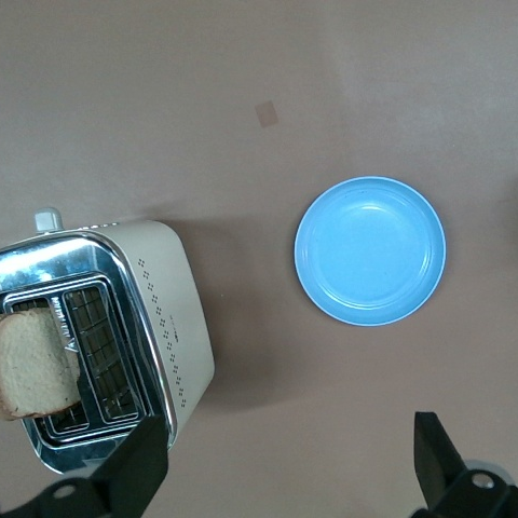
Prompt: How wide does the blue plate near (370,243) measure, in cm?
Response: 19.9

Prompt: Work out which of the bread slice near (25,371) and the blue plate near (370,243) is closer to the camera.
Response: bread slice

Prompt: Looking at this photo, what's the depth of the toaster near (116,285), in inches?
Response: 15.6

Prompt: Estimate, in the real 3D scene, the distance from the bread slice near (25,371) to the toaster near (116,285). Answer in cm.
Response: 11.0

